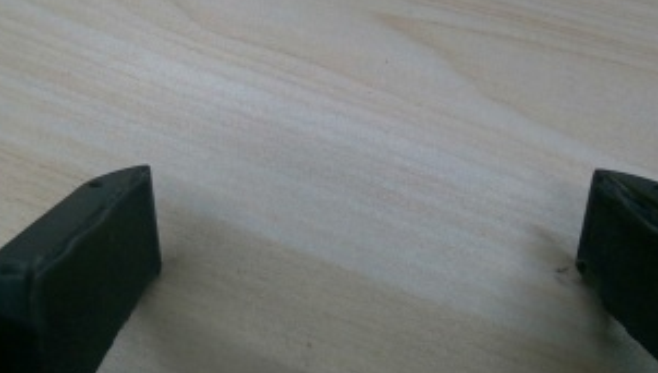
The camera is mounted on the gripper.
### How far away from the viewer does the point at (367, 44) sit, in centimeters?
12.6 cm

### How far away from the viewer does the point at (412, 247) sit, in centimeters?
10.3 cm

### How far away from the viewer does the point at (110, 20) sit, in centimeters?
13.0 cm

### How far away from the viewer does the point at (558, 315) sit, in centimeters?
9.7 cm

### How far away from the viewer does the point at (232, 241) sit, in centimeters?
10.4 cm

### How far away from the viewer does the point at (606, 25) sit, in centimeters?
12.9 cm

